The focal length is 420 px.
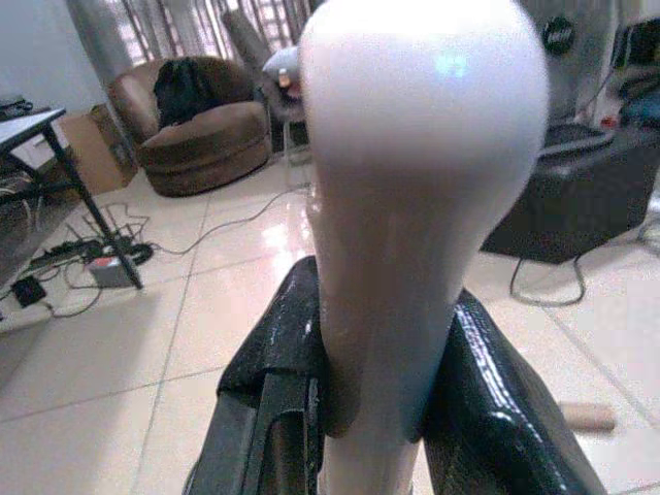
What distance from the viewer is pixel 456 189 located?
6.1 centimetres

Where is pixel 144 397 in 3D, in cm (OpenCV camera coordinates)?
(-49.1, 38.5, 108.4)

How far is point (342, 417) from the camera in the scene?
0.226 ft

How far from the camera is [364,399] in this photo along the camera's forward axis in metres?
0.066

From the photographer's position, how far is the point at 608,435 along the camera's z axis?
78.8 cm

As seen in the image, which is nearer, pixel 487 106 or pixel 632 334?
pixel 487 106

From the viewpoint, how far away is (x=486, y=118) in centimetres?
5.7

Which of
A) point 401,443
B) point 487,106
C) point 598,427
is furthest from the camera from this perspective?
point 598,427

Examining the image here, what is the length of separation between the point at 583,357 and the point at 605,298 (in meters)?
0.215

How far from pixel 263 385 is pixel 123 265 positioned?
1584 millimetres

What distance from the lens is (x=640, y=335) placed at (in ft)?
3.118

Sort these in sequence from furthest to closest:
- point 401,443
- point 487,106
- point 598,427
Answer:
1. point 598,427
2. point 401,443
3. point 487,106

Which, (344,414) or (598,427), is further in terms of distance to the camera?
(598,427)

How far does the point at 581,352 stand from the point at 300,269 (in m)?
1.051

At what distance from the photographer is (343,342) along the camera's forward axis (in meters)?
0.062

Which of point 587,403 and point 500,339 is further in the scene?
point 587,403

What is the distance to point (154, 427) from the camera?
100.0 cm

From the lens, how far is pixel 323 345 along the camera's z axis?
0.212 ft

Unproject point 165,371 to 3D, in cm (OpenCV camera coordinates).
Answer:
(-46.3, 33.6, 114.8)

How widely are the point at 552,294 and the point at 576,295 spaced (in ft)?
0.190

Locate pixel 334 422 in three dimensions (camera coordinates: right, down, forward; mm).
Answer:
(0, 29, 70)

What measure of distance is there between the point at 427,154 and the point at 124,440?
115.2 centimetres

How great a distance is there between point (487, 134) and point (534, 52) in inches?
0.62
